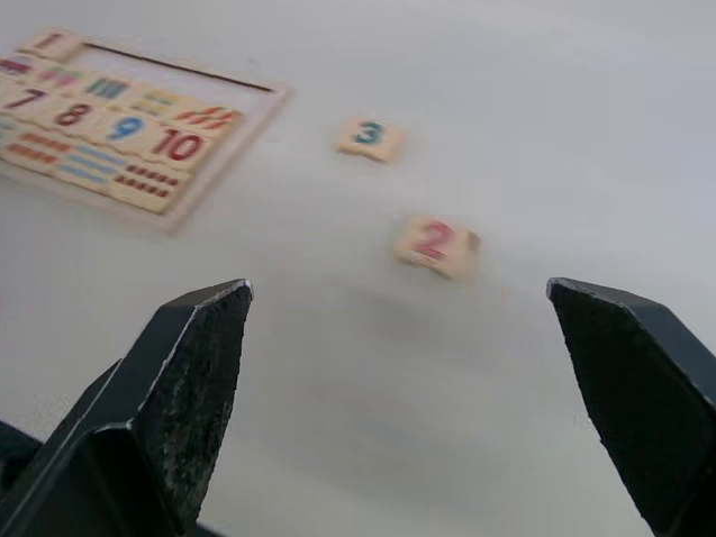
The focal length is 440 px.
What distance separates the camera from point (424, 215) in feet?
0.723

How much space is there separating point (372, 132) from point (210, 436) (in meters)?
0.215

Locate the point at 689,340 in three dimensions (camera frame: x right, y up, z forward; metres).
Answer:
(0.051, -0.011, 0.067)

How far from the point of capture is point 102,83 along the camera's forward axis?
10.96 inches

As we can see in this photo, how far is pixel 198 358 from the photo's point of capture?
7.1 cm

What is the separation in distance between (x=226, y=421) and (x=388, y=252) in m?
0.134

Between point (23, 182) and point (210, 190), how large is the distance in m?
0.100

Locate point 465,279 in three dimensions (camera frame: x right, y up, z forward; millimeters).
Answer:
(48, -5, 197)

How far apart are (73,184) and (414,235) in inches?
7.01

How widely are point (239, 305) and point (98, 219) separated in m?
0.161

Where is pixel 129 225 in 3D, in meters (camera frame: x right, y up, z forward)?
(-0.112, 0.021, 0.214)

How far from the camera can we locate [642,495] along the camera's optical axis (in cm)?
7.0

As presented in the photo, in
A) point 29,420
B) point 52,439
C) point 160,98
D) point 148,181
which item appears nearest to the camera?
point 52,439

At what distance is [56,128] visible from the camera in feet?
0.822

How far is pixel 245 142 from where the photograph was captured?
0.251m

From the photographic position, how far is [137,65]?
29.7 centimetres

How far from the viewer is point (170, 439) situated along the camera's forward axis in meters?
0.062

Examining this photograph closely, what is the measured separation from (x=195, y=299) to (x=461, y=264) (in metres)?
0.145

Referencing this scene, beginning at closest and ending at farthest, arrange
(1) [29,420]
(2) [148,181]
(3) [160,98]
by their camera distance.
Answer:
(1) [29,420] → (2) [148,181] → (3) [160,98]

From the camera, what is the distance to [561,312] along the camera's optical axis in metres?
0.096

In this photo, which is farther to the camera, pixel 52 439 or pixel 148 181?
pixel 148 181

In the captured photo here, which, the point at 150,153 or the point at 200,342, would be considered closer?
the point at 200,342

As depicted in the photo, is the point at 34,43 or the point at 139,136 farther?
the point at 34,43
